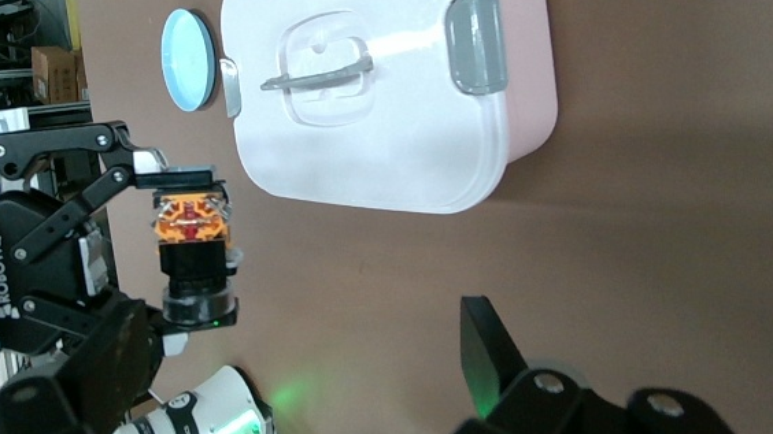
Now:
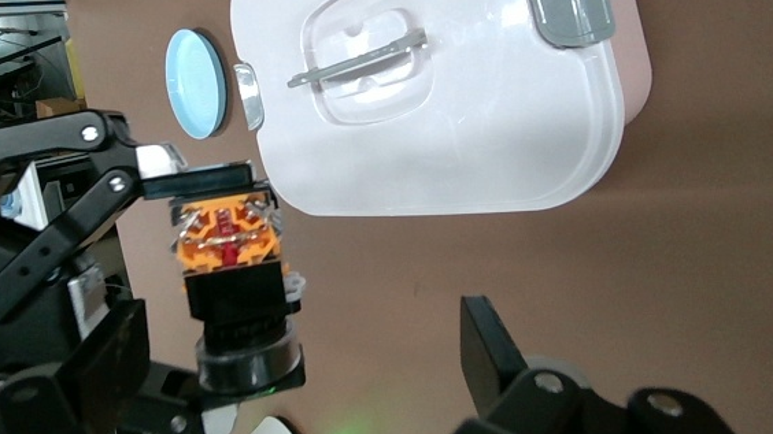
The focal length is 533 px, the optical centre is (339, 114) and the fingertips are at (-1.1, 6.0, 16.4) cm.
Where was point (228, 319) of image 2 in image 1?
[185, 275]
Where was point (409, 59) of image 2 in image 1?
[359, 80]
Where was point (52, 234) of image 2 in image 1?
[71, 206]
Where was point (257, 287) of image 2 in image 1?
[207, 256]
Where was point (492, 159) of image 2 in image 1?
[413, 170]
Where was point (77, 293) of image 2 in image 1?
[84, 248]
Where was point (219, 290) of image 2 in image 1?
[181, 256]
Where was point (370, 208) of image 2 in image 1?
[320, 196]
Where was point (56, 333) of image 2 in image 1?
[69, 272]
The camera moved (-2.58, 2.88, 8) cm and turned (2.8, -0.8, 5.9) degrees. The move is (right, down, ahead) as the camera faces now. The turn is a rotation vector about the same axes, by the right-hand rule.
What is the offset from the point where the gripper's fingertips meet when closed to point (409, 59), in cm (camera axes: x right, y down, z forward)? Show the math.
Match in image 1: (359, 80)
Lens distortion: small
Without the rotation = (359, 80) rotated by (-2.8, 0.8, -5.9) degrees = (364, 104)
Shift in x = 364 - 409 = -45 px
Pixels from centre = 364 - 339 = 25 px
Depth = (focal length * move right - pixels from centre * move ahead) / shift = (533 * (-2.58) - 25 * 8) / (-45) = (-1375.14 - 200) / (-45) = -1575.14 / (-45) = 35.0 cm
Right of the camera = (x - centre x) * depth / focal length = (409 - 339) * 35.0 / 533 = 4.6 cm
Down from the camera = (y - centre y) * depth / focal length = (59 - 114) * 35.0 / 533 = -3.6 cm
From the fingertips = (right, down, depth) - fingertips = (4.6, -3.6, 35.0) - (-1.1, 6.0, 16.4) = (5.7, -9.6, 18.6) cm
Is that point where the fingertips would close? no
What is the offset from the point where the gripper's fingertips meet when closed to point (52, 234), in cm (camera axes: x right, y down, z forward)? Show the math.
Match in image 1: (71, 206)
Lens distortion: small
Without the rotation = (71, 206) rotated by (-2.8, 0.8, -5.9) degrees = (90, 259)
Shift in x = 90 - 52 = 38 px
Pixels from centre = 90 - 339 = -249 px
Depth = (focal length * move right - pixels from centre * move ahead) / shift = (533 * (-2.58) - (-249) * 8) / 38 = (-1375.14 - (-1992)) / 38 = 616.86 / 38 = 16.2 cm
Right of the camera ≈ -8.9 cm
Down from the camera ≈ 3.7 cm
From the fingertips = (right, down, depth) - fingertips = (-8.9, 3.7, 16.2) - (-1.1, 6.0, 16.4) = (-7.8, -2.3, -0.2) cm
Is that point where the fingertips would close? no
